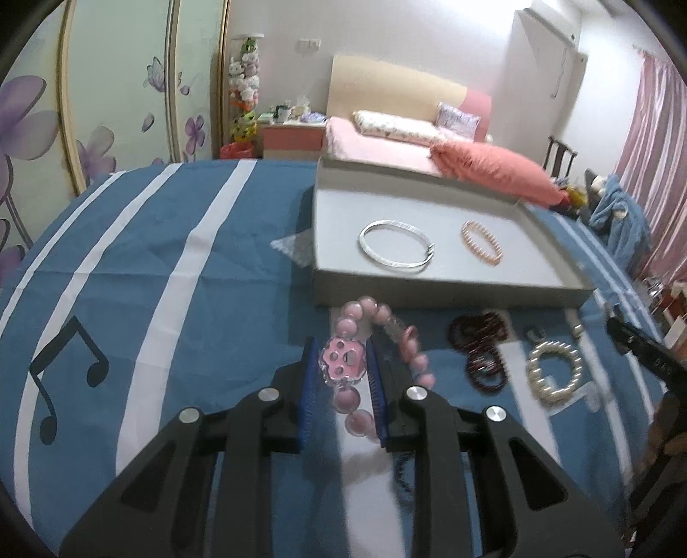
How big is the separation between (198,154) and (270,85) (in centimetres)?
81.1

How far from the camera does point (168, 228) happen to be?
222mm

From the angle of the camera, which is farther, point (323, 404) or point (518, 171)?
point (518, 171)

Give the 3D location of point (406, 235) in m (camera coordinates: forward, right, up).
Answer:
(0.262, 0.065, 0.045)

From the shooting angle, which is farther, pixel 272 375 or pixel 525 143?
pixel 525 143

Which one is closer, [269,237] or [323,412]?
[323,412]

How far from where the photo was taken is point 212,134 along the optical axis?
1.646 m

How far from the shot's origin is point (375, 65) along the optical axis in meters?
1.545

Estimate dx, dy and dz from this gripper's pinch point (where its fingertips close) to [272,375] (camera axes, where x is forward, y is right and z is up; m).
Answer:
(0.012, -0.041, -0.021)

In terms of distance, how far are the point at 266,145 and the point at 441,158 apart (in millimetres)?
1216

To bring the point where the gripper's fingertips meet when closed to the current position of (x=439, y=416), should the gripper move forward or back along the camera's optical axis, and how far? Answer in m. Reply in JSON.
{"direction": "back", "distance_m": 0.066}

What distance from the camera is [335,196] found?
29.8 cm

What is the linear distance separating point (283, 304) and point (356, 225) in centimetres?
12.2

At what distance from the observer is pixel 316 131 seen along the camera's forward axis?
1665 millimetres

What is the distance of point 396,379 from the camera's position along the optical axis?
86 mm

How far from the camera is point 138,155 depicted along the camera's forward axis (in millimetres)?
811

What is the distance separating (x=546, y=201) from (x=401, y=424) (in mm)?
1619

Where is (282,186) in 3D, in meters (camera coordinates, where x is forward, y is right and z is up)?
(0.305, -0.074, 0.115)

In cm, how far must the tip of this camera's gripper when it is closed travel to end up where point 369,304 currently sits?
3.2

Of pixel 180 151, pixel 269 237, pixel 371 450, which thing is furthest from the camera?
pixel 180 151

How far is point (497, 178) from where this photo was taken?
3.446 ft

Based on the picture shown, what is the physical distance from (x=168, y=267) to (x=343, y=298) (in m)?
0.148

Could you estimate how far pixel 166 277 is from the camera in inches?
7.03

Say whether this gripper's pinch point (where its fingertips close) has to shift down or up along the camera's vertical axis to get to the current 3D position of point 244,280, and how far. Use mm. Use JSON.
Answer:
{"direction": "up", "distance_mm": 34}

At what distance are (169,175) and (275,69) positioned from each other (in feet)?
6.353

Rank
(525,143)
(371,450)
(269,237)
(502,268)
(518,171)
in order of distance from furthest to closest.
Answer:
(525,143) > (518,171) > (502,268) > (269,237) > (371,450)

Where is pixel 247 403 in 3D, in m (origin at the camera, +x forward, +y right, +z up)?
(0.070, -0.029, -0.038)
